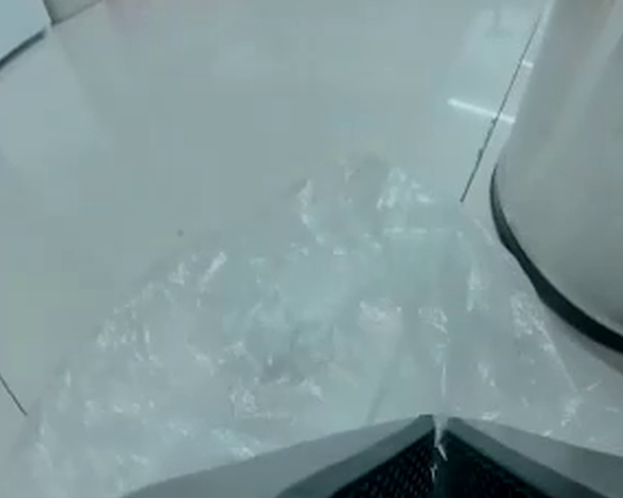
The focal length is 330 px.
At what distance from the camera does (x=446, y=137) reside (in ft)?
0.837

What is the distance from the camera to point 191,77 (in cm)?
39.2

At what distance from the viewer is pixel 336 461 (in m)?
0.078

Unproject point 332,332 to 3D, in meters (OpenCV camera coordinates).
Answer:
(0.010, 0.047, 0.186)

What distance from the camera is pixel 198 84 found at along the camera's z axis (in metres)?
0.379

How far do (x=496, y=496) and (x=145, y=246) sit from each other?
257 millimetres

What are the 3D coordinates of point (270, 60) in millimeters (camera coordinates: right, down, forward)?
(-59, -221, 383)

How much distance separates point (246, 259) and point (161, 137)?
0.187 metres

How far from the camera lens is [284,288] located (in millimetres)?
207

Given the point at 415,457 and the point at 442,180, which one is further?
the point at 442,180

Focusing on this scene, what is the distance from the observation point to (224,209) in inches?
9.95

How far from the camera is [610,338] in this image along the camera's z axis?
0.438 feet

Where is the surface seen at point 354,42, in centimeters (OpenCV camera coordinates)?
(3.8, -25.9, 38.5)

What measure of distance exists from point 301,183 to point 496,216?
143 mm

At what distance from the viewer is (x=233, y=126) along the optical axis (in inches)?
12.28

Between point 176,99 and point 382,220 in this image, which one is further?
point 176,99

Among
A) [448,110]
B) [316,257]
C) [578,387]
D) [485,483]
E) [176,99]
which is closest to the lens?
[485,483]

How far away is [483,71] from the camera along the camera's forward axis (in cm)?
31.2

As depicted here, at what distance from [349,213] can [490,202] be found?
0.327 ft

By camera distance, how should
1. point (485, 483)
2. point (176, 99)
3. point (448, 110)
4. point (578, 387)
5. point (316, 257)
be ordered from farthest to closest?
1. point (176, 99)
2. point (448, 110)
3. point (316, 257)
4. point (578, 387)
5. point (485, 483)

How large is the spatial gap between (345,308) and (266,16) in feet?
1.663

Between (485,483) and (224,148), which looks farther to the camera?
(224,148)

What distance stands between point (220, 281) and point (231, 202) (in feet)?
0.211
